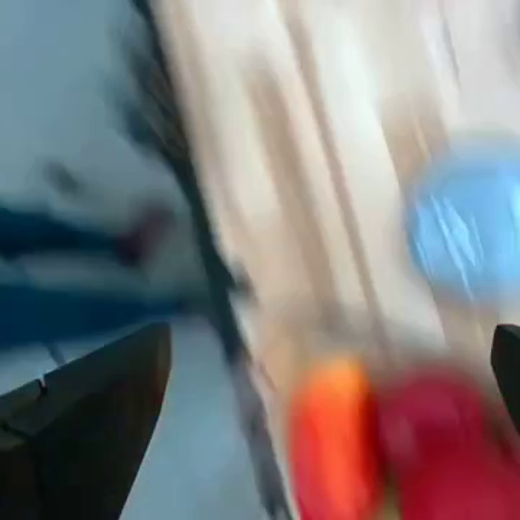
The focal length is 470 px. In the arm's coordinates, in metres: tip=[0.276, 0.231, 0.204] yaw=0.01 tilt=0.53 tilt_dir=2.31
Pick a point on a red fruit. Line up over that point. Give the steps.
Red fruit: pixel (431, 403)
Where the gripper would land: (426, 298)
Error right in the image ≈ 0.007 m
Error up in the image ≈ -0.054 m
Image right, in the arm's axes = (cos(yaw), sin(yaw)) = (cos(0.01), sin(0.01)) = (1.000, 0.010)
Image up, in the arm's axes = (-sin(yaw), cos(yaw)) = (-0.010, 1.000)
Move = error right × image right + error up × image up = 0.007 × (1.000, 0.010) + (-0.054) × (-0.010, 1.000) = (0.008, -0.054) m
Goal = tip + move = (0.276, 0.231) + (0.008, -0.054) = (0.284, 0.177) m
Distance to move = √(0.008² + (-0.054)²) = 0.055 m
Lined up before moving (within 0.02 m)? 0.055 ≥ 0.02, so no
